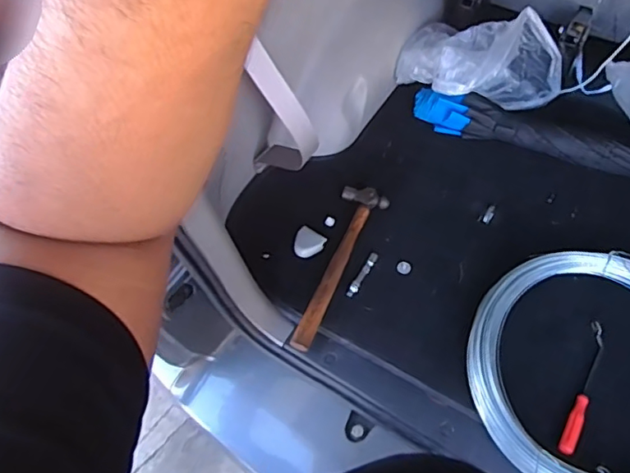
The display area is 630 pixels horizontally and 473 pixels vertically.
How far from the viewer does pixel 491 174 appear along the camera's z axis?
1.10 m

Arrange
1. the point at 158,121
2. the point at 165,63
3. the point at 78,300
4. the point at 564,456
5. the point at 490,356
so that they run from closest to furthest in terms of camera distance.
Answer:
the point at 165,63 → the point at 158,121 → the point at 78,300 → the point at 564,456 → the point at 490,356

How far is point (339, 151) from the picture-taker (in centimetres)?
116.4

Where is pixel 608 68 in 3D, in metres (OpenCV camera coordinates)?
(0.615, -0.352, 1.064)

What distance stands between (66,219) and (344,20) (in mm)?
950

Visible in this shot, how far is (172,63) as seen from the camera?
0.588ft

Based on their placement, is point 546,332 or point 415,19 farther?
point 415,19

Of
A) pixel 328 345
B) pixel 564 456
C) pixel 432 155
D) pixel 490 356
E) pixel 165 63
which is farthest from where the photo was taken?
pixel 432 155

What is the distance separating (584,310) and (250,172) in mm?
689

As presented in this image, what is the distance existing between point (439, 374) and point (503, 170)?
1.481 feet

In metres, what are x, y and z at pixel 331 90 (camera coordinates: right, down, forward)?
(0.037, -0.305, 1.127)

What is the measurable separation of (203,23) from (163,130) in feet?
0.18

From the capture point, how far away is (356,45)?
3.619ft

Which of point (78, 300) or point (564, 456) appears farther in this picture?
point (564, 456)

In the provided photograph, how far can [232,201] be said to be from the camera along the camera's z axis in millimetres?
1118

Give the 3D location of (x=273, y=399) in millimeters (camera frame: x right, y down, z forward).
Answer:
(-130, 551, 1915)

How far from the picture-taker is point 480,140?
112.1cm

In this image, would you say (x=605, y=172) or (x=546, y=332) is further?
(x=605, y=172)

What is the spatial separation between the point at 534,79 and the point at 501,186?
0.927 feet

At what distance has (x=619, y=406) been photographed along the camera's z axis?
2.716 feet

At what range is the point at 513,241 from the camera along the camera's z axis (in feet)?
3.37

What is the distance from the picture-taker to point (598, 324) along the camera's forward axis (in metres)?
0.89

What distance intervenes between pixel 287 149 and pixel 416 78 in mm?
315
